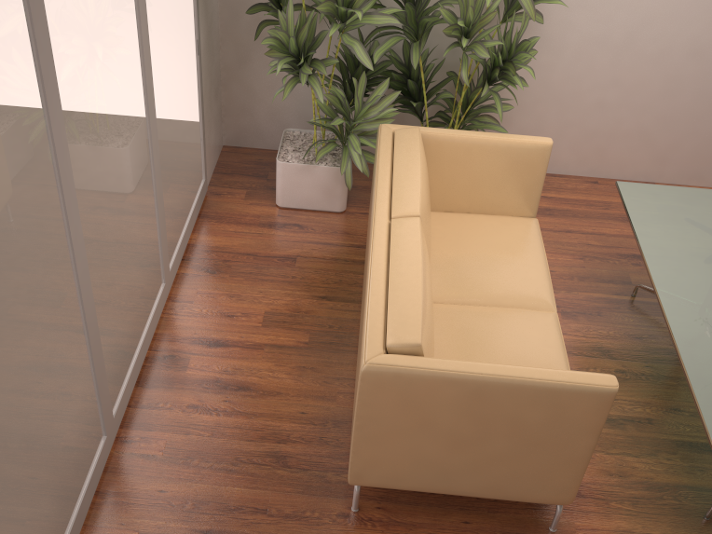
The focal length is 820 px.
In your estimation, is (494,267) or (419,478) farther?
(494,267)

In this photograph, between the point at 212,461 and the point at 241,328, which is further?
the point at 241,328

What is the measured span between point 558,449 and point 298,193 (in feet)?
8.11

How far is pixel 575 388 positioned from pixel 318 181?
8.04 ft

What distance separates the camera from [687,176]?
547 centimetres

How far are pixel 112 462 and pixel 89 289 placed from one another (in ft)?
2.73

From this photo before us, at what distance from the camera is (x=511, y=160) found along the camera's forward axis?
415 centimetres

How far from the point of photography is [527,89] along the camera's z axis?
17.0 ft

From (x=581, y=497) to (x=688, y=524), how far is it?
42cm

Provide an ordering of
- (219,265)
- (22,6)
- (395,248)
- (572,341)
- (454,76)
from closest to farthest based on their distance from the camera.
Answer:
(22,6) → (395,248) → (572,341) → (219,265) → (454,76)

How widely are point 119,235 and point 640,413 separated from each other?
7.98 ft

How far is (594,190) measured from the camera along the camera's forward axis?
5362 millimetres

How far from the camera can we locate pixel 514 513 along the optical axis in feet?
10.7

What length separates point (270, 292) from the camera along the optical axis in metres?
4.28

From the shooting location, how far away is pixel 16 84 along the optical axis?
219 cm

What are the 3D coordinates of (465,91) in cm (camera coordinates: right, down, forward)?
(61, -98, 473)

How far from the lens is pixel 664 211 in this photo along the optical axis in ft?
13.5

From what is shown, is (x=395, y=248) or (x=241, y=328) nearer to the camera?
(x=395, y=248)

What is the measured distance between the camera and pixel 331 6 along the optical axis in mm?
4028

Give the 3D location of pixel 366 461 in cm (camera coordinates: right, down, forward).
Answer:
(4, 72, 301)

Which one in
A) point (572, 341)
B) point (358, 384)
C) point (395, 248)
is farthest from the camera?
point (572, 341)

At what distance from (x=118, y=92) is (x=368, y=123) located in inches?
69.3

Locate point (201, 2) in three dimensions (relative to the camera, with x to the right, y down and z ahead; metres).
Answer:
(-0.83, -1.42, 4.47)
